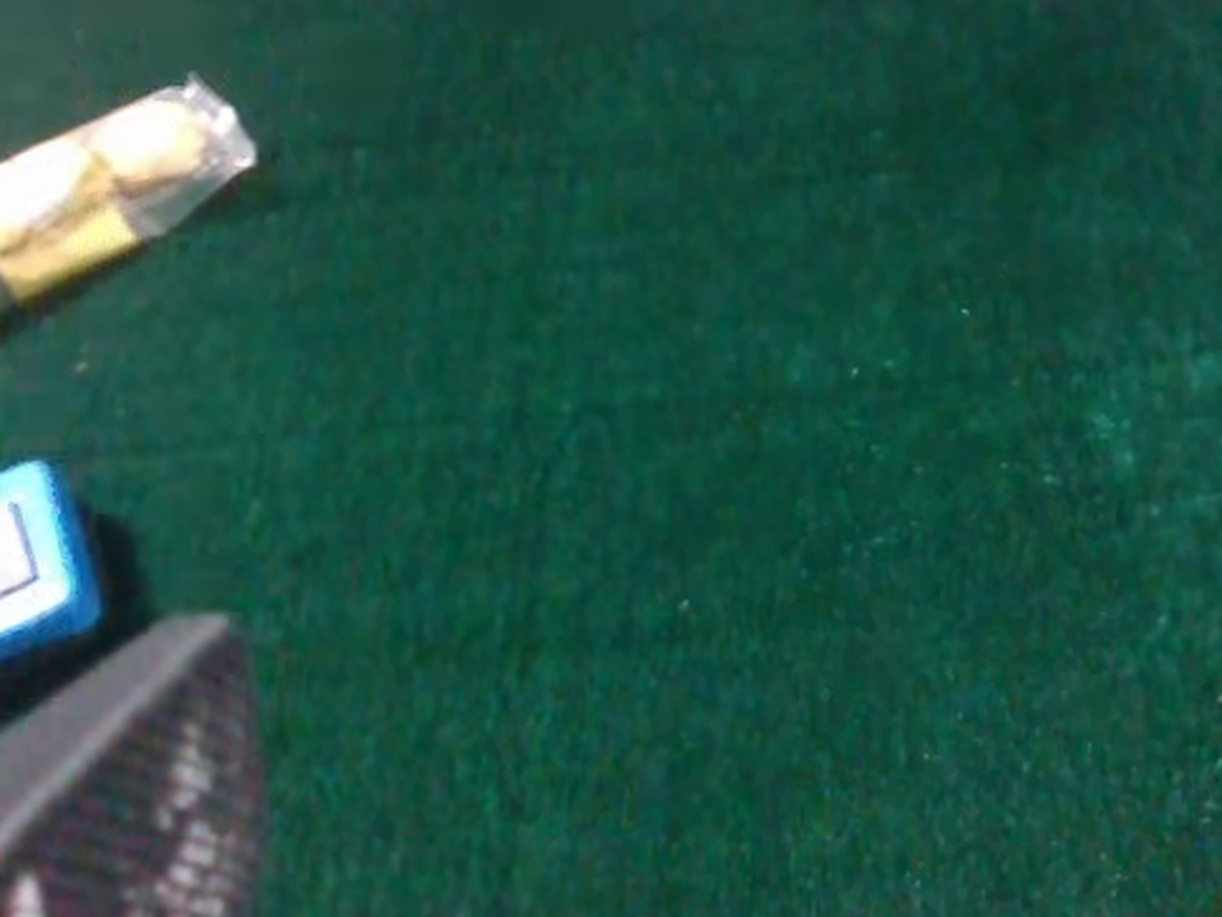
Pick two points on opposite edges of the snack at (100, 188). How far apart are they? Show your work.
True span ≈ 4.8 cm
Opposite edges: (71, 130), (132, 249)
Span in pixels = √((132 − 71)² + (249 − 130)²) = 134 px
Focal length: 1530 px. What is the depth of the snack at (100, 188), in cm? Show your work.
Distance = focal length × true span ÷ span in pixels = 1530 × 4.8 ÷ 134 = 54.8 cm
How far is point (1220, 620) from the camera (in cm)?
41.3
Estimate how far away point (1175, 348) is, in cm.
47.3
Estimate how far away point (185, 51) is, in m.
0.61
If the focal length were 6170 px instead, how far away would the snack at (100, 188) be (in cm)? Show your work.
Distance = focal length × true span ÷ span in pixels = 6170 × 4.8 ÷ 134 = 221.0 cm
